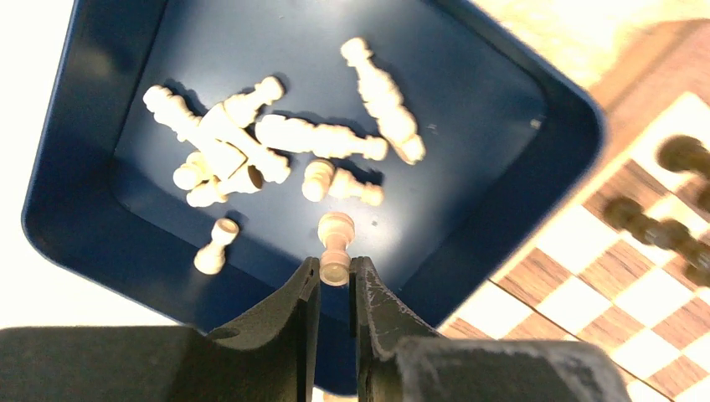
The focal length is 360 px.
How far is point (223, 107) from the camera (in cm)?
17.2
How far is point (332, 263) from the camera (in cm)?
14.2
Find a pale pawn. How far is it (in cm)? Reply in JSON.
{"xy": [210, 259], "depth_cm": 20.6}
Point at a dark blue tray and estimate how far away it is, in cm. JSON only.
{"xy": [511, 121], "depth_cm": 18.0}
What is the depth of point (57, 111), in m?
0.135
